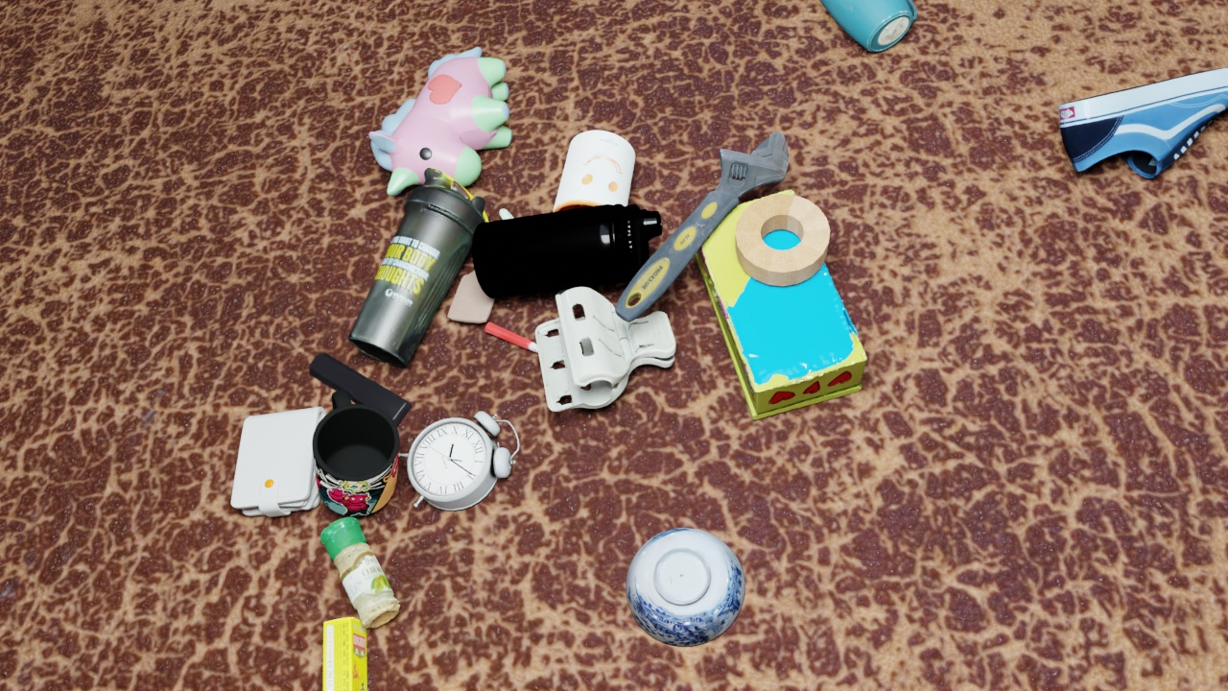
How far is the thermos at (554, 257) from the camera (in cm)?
95.9
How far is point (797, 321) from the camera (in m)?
0.886
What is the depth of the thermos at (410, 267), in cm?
100.8
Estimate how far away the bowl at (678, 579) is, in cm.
82.6
